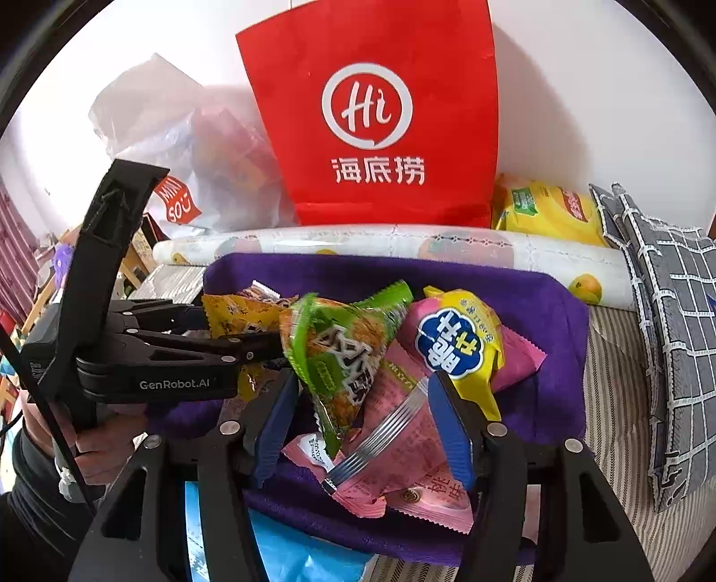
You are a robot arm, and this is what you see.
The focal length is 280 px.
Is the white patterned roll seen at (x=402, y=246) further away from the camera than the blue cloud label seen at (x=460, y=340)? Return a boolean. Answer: true
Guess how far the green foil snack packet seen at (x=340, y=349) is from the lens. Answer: approx. 11.8 cm
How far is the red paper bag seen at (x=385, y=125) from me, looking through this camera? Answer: approx. 20.1 cm
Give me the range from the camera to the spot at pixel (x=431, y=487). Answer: approx. 11.2 cm
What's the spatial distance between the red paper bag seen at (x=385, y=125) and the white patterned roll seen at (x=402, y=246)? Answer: approx. 11.0 cm
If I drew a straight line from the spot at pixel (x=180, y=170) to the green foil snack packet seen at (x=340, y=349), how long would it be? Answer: approx. 30.8 cm
